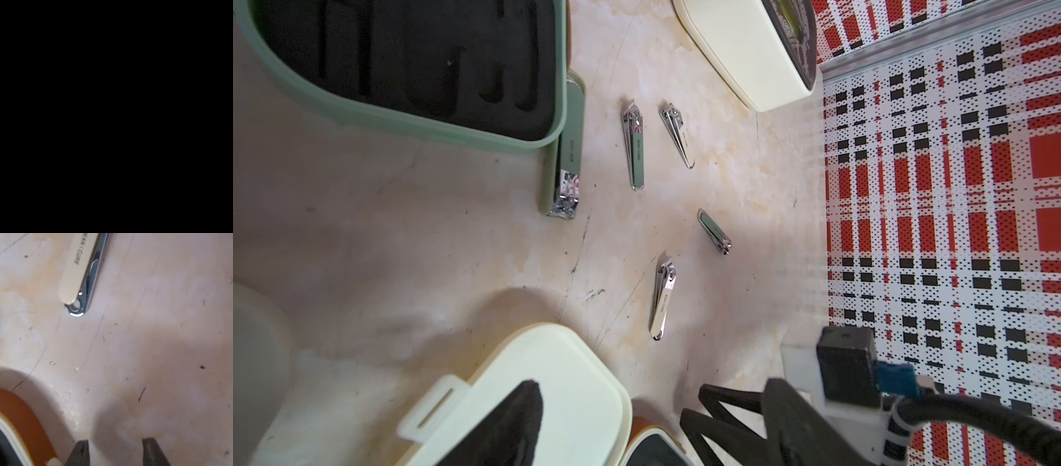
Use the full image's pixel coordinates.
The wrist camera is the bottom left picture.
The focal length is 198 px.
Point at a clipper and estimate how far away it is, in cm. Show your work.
Pixel: (90, 251)
Endpoints: (73, 237), (106, 246)
Apparent span = √((106 - 73)² + (246 - 237)²) = 34 px
Physical span ≈ 1.7 cm
Distance from the camera = focal length · physical span / apparent span = 198 · 1.7 / 34 = 9.9 cm
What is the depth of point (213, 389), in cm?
10.2
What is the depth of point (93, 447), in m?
0.11
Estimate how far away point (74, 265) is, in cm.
9.9
